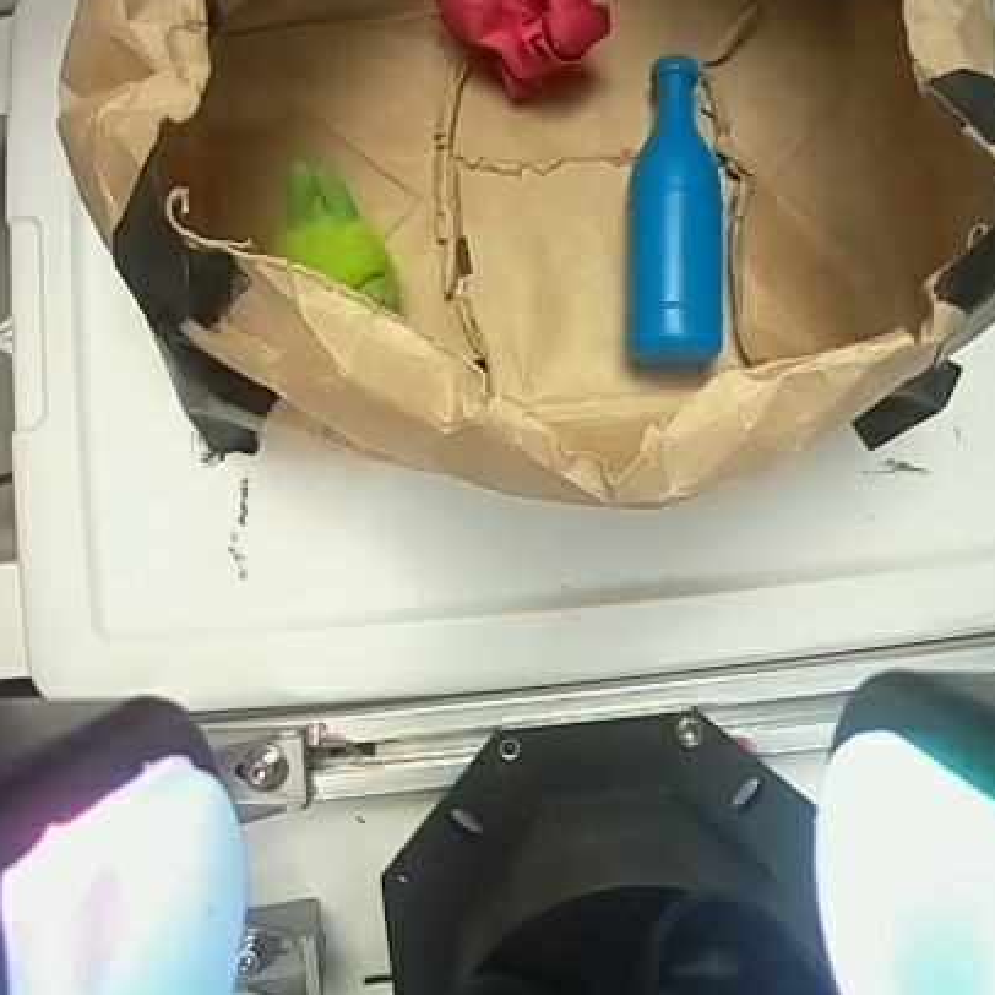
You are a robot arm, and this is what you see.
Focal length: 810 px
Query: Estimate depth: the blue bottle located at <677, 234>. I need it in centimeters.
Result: It's 27.1 cm away.
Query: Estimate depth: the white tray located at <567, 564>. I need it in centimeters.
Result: It's 29.0 cm away.
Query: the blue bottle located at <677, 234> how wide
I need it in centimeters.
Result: 3.2 cm
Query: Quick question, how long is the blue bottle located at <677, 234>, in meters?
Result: Best guess, 0.113 m.
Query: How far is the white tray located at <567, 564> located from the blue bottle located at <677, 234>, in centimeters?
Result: Around 12.0 cm.
